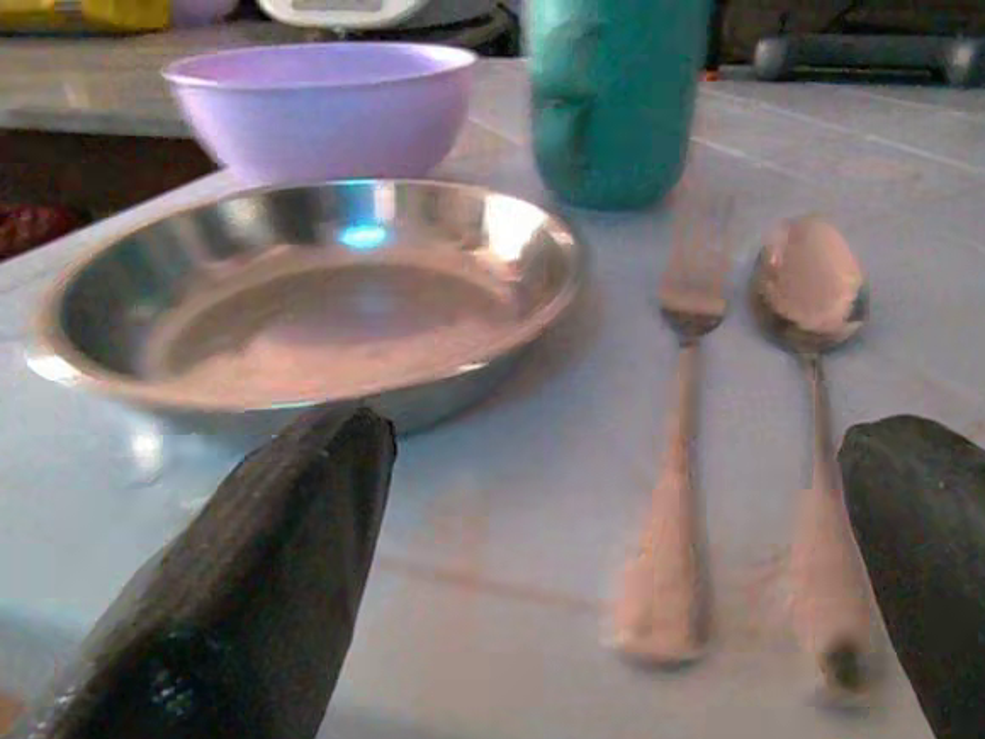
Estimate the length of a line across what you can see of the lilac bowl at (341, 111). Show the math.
Physical size ≈ 12.3 cm
Edge pixels: (188, 120), (466, 105)
Size in the image = √((466 − 188)² + (120 − 105)²) = 278 px
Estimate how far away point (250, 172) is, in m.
0.304
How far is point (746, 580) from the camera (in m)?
0.142
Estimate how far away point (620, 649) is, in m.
0.127
